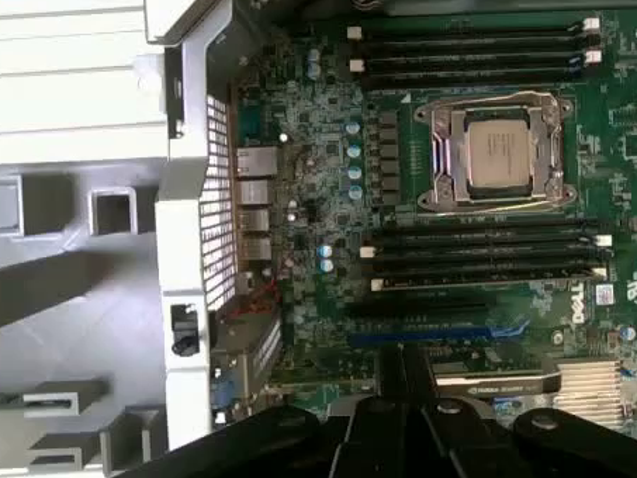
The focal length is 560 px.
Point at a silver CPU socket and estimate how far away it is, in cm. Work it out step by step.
Location: (497, 144)
Edges: (432, 154), (561, 150)
Apparent size = sqrt((561 - 432)^2 + (154 - 150)^2) = 129 px
True size: about 8.3 cm
Depth = focal length * true size / apparent size = 560 * 8.3 / 129 = 36.0 cm
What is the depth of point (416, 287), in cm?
33.1
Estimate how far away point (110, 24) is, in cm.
37.8
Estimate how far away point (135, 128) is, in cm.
37.8
